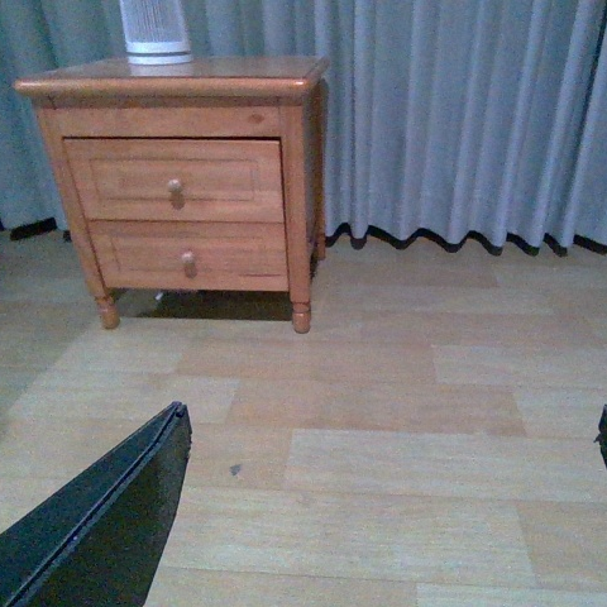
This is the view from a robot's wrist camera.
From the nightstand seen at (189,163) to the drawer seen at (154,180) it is 7.1 cm.
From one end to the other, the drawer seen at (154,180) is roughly 37.3 cm.
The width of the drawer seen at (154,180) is 14.2 cm.
